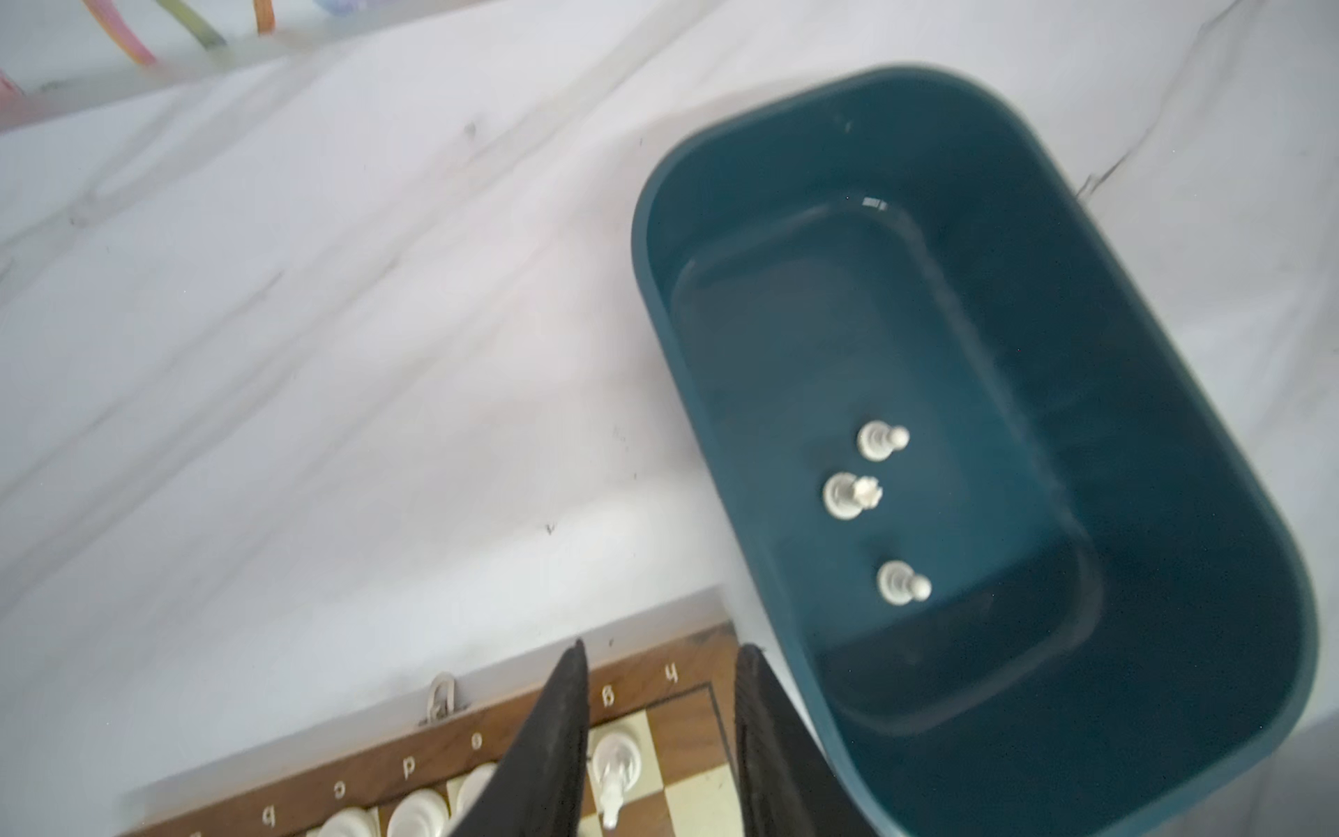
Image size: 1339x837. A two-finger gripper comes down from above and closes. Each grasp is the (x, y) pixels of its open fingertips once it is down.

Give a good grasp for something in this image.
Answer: [[841, 417], [911, 472]]

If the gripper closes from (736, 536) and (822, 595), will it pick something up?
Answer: No

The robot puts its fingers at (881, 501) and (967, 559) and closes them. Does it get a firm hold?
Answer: No

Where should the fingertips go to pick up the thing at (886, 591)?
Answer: [[863, 578], [937, 585]]

